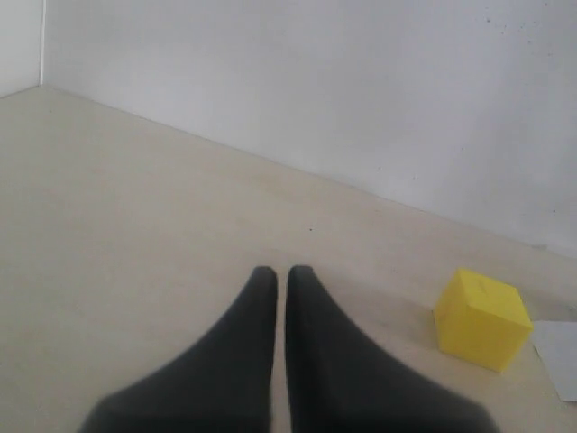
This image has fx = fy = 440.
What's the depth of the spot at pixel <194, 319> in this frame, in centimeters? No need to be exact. 37 cm.
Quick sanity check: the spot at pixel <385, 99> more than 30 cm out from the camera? Yep.
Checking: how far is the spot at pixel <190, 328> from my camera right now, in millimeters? 364 mm.
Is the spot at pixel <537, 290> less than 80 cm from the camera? Yep.
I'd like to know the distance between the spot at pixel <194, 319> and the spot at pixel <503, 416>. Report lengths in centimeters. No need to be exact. 27 cm.
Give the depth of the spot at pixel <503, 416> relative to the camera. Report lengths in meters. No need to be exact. 0.38 m.
